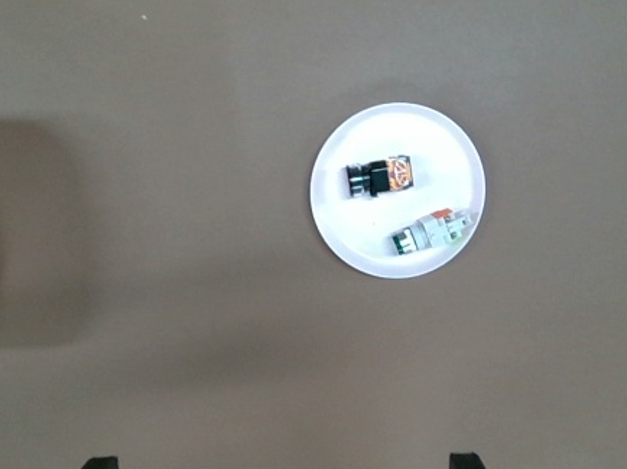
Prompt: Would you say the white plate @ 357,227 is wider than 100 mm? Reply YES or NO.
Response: YES.

